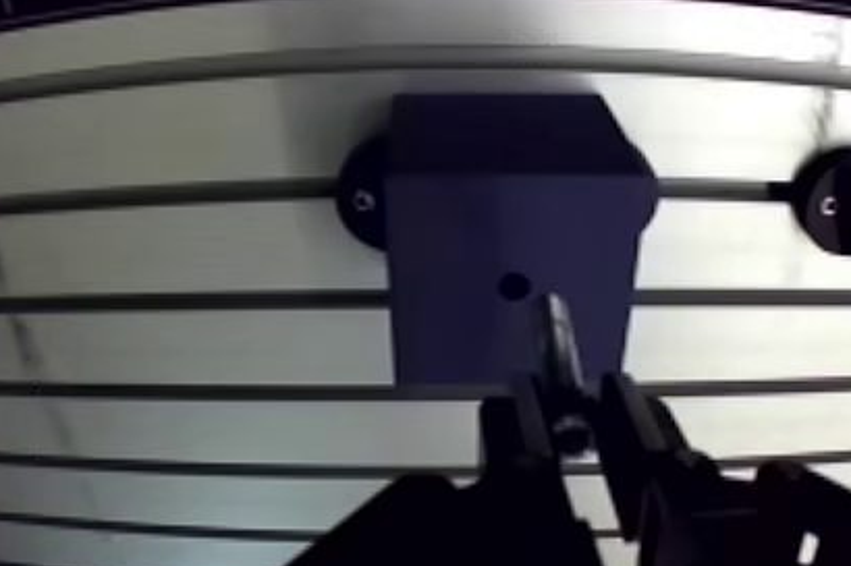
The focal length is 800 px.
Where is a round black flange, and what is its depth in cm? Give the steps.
Position in the image: (360, 189)
Opposite edges: (359, 238), (361, 143)
Span in pixels = √((361 - 359)² + (238 - 143)²) = 95 px
Real span ≈ 3.5 cm
Distance from the camera = focal length · real span / span in pixels = 800 · 3.5 / 95 = 29.5 cm
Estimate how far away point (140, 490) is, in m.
0.397
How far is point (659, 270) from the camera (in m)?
0.313
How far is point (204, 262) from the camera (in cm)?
31.5
